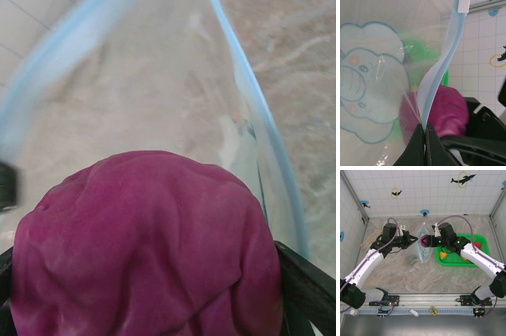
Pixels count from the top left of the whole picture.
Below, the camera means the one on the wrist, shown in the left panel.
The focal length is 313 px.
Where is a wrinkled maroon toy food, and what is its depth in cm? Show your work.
Pixel: (146, 249)
Edge pixels: (14, 243), (273, 243)
Size in the image = 273 - 14 = 259 px
True size ~ 6.6 cm
Depth = focal length * true size / size in the image = 313 * 6.6 / 259 = 8.0 cm
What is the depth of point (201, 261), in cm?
7.1
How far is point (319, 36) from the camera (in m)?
0.341
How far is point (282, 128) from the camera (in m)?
0.332
